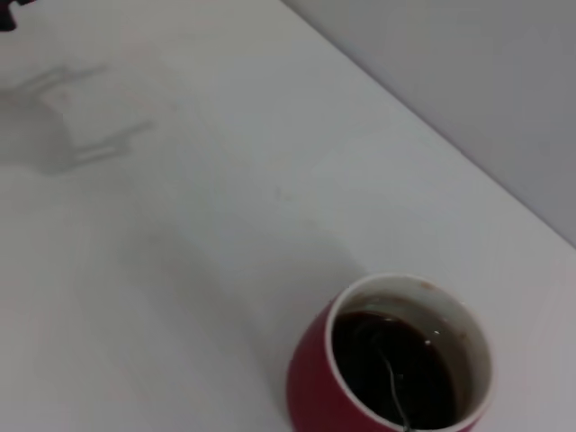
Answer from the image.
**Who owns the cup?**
I can't tell from the photo who owns it.

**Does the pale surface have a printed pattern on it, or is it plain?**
It looks plain, with only soft shadows across it.

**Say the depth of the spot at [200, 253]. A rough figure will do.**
Approx. 0.35 m

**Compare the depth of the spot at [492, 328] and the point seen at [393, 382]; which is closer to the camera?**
The point seen at [393, 382]

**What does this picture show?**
A red cup with a whitish rim and a dark inside sits near the bottom of a slightly blurry view of a pale, mostly empty surface, with faint shadows at the upper left.

